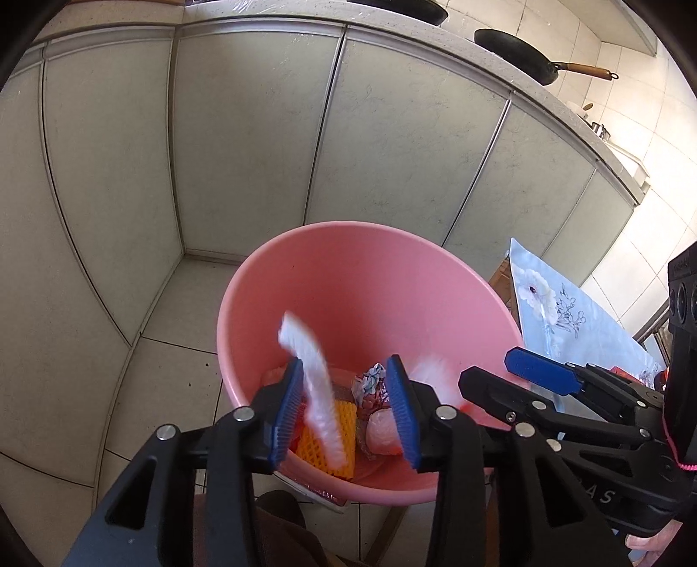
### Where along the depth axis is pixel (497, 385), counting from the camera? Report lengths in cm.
I'd estimate 11.3 centimeters.

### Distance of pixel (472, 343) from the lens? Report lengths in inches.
Pixel (472, 343) sits about 9.0 inches away.

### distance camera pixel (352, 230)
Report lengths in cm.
Around 23.9 centimeters.

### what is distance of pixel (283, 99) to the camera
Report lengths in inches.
17.6 inches.

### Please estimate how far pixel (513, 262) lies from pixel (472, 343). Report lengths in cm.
About 12.8 centimeters apart.

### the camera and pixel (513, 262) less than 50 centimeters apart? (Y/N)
Y

